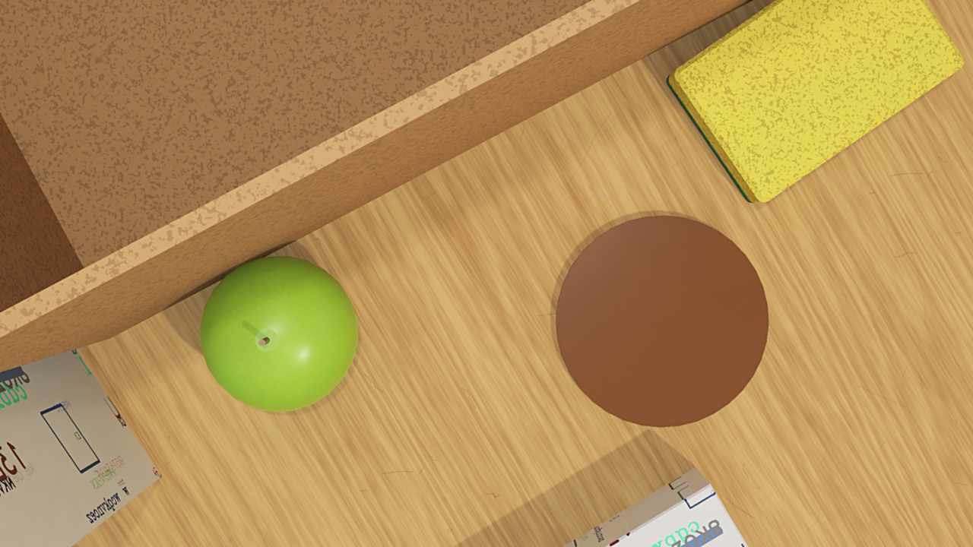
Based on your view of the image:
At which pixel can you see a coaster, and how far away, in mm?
[662,320], 528 mm

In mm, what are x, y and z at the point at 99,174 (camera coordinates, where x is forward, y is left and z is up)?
(526, 165, 42)

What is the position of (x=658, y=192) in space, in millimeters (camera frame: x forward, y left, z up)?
(529, -74, 35)

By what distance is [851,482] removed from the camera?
1.753 ft

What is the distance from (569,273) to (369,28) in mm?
135

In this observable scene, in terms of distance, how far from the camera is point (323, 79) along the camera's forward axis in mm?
525

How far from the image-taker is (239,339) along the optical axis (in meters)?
0.47

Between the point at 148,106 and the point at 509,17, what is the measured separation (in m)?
0.16

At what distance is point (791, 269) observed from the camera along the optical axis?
0.53 m

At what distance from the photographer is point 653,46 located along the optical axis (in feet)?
1.61

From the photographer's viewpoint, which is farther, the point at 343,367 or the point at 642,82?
the point at 642,82

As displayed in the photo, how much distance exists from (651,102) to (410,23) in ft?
0.35

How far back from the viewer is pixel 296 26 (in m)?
0.52

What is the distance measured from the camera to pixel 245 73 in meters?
0.53

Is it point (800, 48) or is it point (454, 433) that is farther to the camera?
point (454, 433)

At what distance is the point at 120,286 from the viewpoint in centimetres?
33.9

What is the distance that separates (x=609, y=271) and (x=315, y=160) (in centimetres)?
23.9
